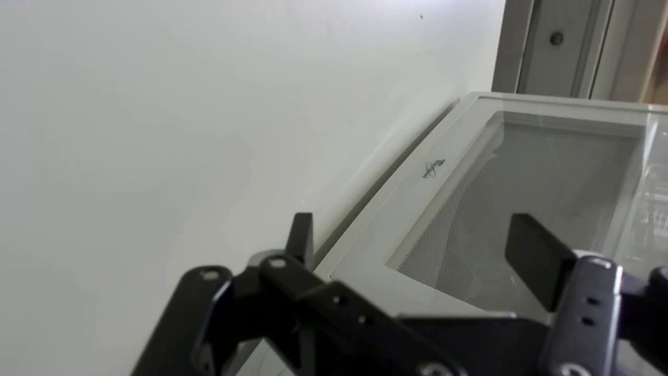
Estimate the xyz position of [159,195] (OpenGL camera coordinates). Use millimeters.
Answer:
(-125, -4, -270)

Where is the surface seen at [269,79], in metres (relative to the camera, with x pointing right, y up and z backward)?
(-0.056, 0.091, -0.317)

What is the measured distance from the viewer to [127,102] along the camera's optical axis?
240 mm

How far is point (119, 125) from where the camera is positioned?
0.786 ft

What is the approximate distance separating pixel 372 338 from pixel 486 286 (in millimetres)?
331

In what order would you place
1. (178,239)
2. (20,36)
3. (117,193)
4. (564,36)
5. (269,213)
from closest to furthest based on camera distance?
(20,36) → (117,193) → (178,239) → (269,213) → (564,36)

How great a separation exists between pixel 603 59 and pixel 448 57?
57.0 centimetres

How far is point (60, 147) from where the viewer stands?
219 millimetres

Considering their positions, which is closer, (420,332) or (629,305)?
(420,332)

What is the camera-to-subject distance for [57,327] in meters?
0.240

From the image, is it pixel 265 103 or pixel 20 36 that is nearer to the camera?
pixel 20 36

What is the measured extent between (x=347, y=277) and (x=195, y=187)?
177 mm

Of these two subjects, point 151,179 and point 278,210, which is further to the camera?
point 278,210

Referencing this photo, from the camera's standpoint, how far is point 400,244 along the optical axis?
40.6 centimetres

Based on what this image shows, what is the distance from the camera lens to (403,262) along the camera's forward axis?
39.4 cm

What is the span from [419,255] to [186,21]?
298 millimetres

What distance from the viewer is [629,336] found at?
11.4cm

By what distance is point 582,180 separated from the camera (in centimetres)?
43.9

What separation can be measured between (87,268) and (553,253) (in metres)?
0.261

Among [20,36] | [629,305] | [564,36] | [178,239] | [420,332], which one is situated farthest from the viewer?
[564,36]

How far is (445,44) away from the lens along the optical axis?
0.525m

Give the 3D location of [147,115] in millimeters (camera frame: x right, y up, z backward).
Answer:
(-124, 48, -251)

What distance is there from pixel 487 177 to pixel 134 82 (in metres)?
0.392
